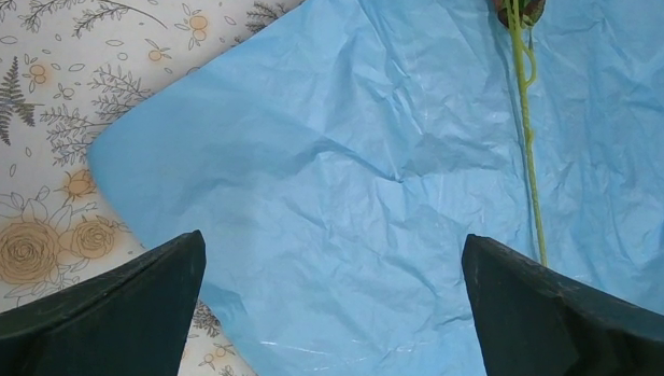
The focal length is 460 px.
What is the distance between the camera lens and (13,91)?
1.034ft

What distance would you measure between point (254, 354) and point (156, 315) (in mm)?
231

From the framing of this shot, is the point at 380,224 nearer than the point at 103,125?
No

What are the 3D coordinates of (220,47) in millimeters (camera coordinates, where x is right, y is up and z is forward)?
(-87, 108, 359)

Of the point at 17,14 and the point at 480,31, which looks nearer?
the point at 17,14

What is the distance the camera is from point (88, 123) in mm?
326

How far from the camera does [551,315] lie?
8.8 centimetres

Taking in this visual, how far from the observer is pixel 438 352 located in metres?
0.378

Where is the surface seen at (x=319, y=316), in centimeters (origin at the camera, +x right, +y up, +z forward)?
(-1.0, -9.6, 34.8)

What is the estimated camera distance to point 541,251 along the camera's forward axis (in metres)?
0.413

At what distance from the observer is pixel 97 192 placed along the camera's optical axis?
323 mm

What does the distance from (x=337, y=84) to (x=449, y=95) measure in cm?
10.8

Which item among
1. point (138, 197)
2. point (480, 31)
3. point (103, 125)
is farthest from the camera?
point (480, 31)

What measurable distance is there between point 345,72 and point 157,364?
0.955 ft

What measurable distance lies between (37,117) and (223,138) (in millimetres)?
125

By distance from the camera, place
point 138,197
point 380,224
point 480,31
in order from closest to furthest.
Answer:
1. point 138,197
2. point 380,224
3. point 480,31

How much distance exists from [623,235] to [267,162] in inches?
13.86

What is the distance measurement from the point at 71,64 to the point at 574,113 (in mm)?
433

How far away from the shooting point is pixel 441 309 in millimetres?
382

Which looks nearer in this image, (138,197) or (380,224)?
(138,197)

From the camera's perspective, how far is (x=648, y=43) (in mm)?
472

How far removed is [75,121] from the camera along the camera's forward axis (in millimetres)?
324

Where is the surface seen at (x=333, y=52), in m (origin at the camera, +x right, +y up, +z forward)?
(0.001, 0.106, 0.363)
